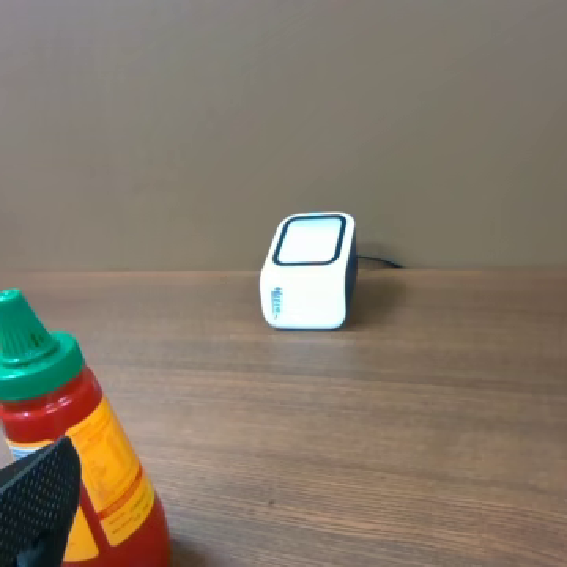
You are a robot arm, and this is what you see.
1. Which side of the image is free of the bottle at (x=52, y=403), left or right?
right
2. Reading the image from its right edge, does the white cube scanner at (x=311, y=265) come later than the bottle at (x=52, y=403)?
no
